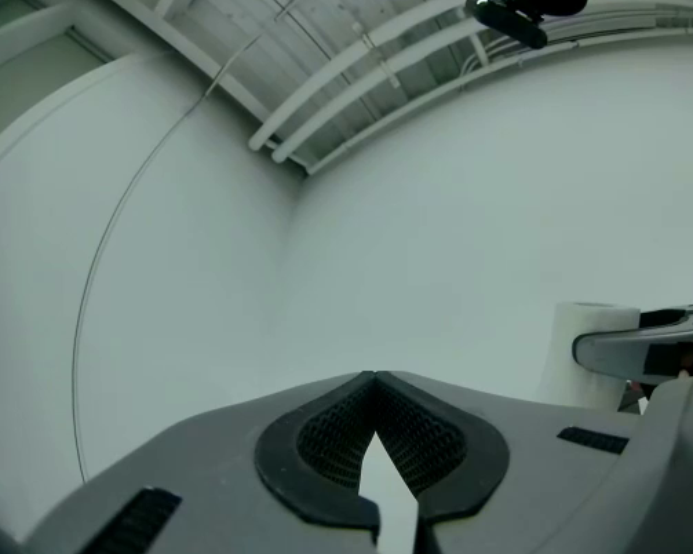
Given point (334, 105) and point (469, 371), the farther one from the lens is point (334, 105).
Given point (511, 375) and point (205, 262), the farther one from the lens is point (205, 262).
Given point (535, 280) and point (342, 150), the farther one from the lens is point (342, 150).
